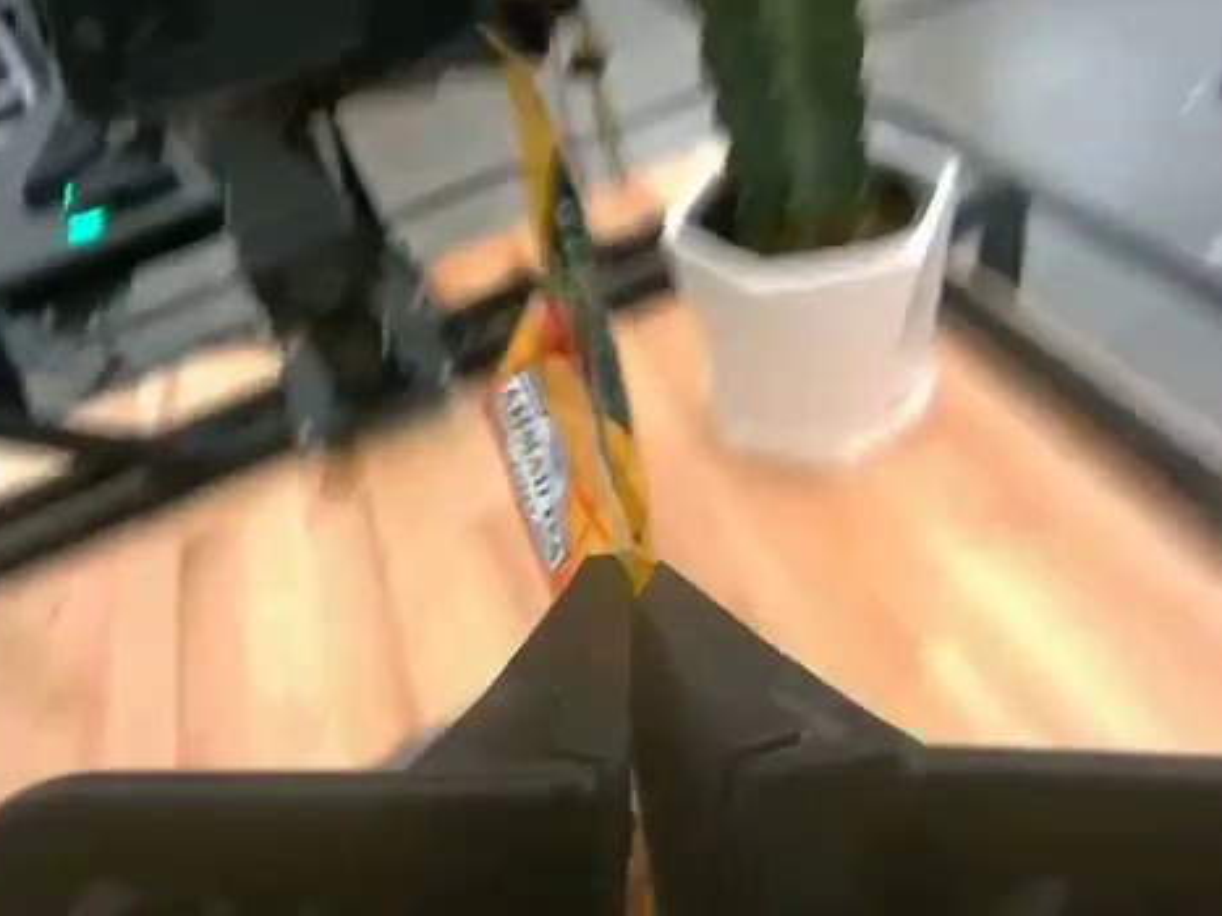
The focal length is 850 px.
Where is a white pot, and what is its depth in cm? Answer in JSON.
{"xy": [820, 317], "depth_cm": 40.1}
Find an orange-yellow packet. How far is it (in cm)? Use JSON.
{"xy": [558, 406], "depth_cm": 13.5}
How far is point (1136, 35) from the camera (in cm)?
228.6
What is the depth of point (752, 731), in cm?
6.3
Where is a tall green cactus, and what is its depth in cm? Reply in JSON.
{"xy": [778, 17], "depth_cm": 34.0}
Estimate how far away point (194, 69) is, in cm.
18.5
